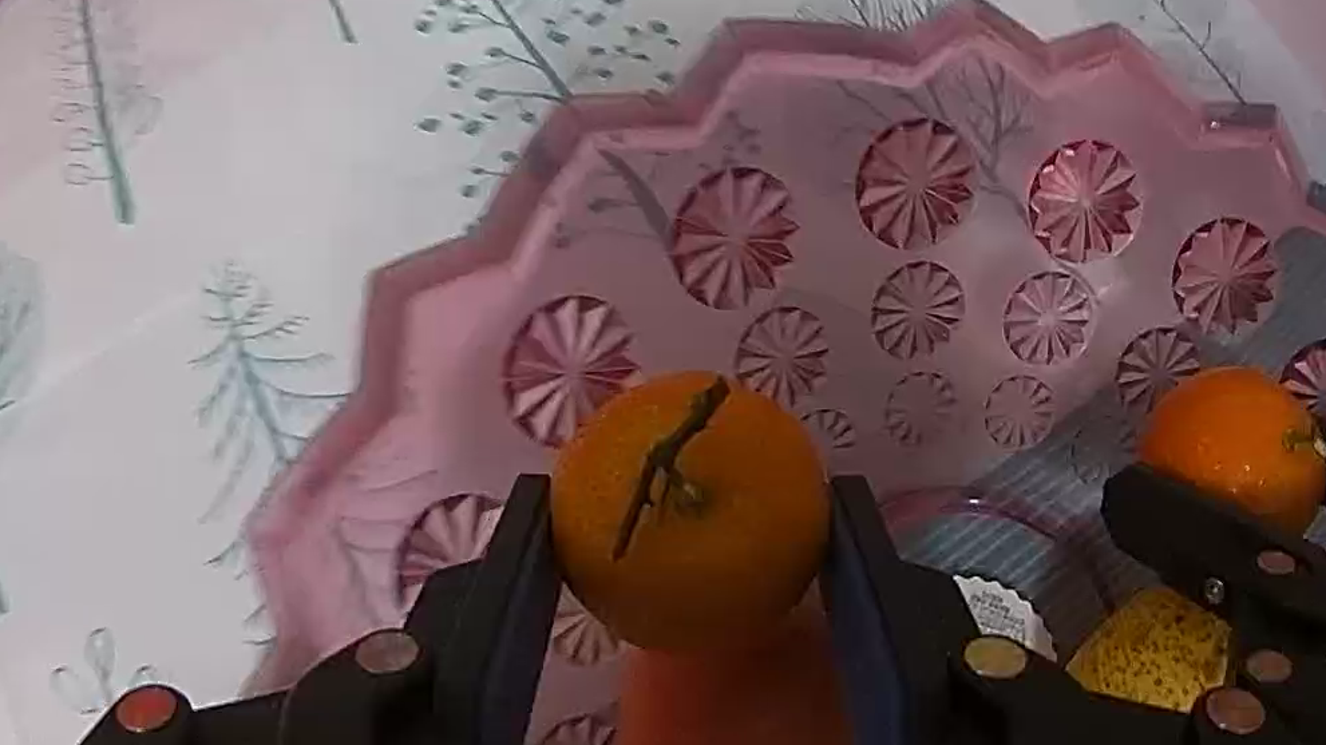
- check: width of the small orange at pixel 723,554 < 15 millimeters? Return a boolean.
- False
